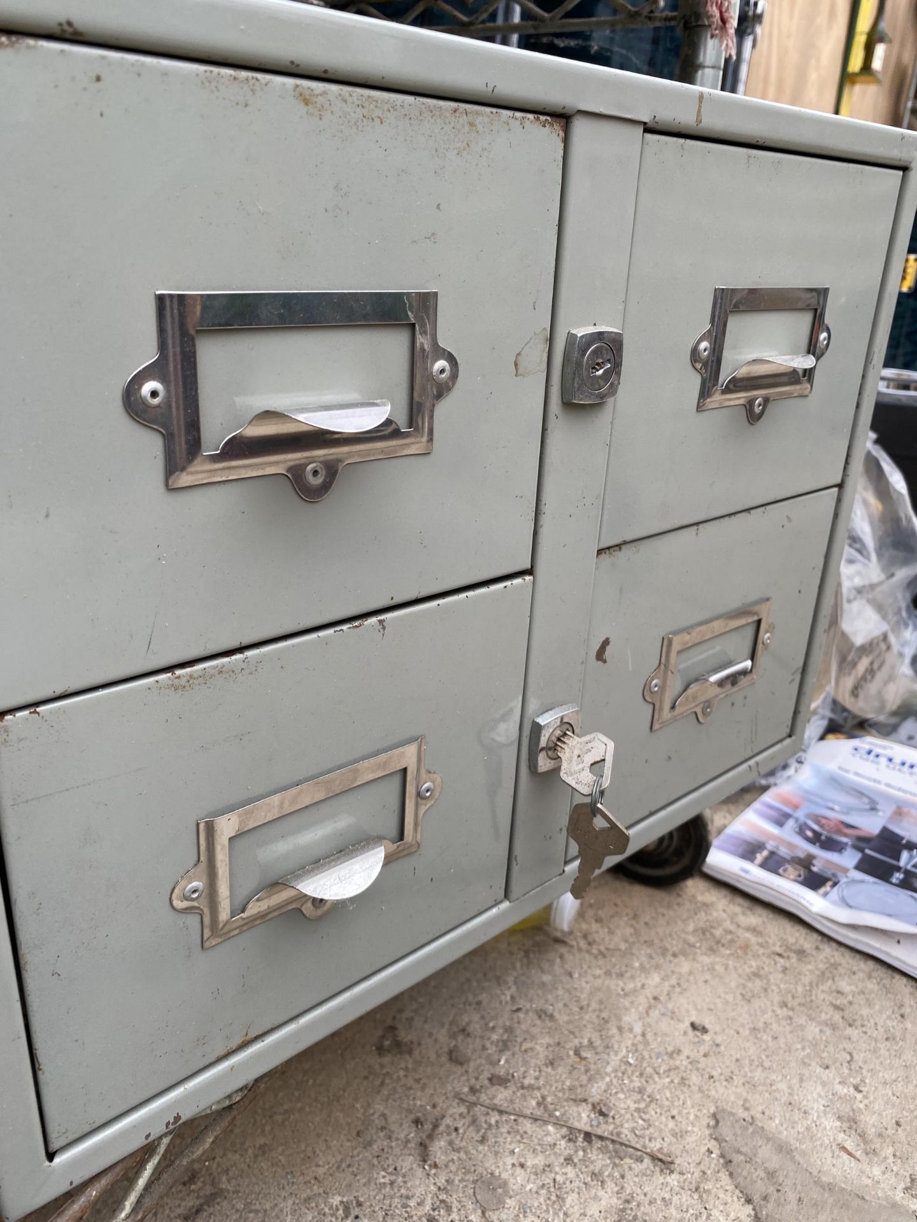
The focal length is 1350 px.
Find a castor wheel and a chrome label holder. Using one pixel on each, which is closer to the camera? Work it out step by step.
Castor wheel: at (670, 855), depth ~ 66.5 cm
Chrome label holder: at (283, 427), depth ~ 34.6 cm
Comparison: 34.6 < 66.5
Answer: chrome label holder
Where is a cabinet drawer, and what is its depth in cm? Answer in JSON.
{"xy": [684, 300], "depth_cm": 43.6}
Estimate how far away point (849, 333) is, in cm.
51.3
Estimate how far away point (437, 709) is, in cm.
41.7
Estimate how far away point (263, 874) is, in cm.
39.0
